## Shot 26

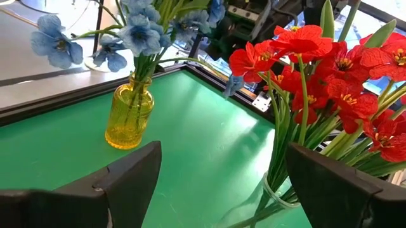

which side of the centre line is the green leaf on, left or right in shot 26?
right
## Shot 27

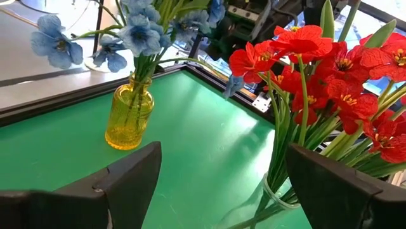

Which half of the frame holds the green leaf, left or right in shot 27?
right
